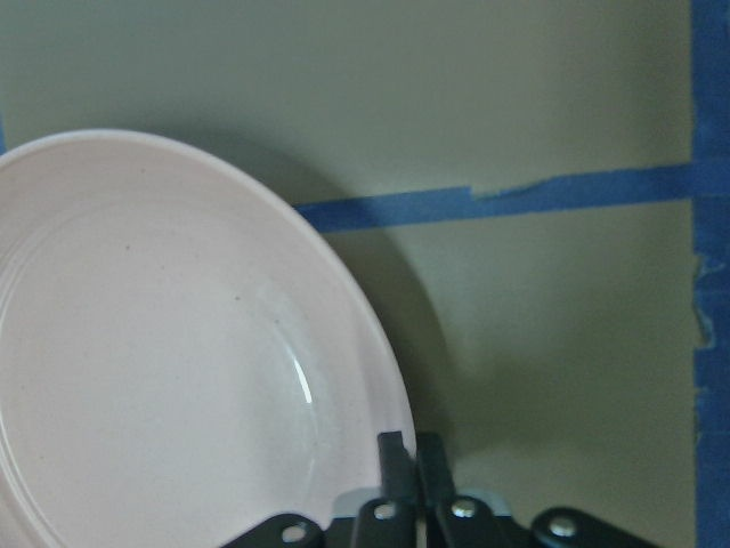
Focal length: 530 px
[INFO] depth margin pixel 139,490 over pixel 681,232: 4.9 cm
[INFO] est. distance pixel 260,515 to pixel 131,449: 5.6 cm
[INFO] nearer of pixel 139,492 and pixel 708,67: pixel 708,67
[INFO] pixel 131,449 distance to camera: 20.0 cm
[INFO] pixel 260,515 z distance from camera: 18.7 cm
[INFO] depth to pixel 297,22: 17.1 cm
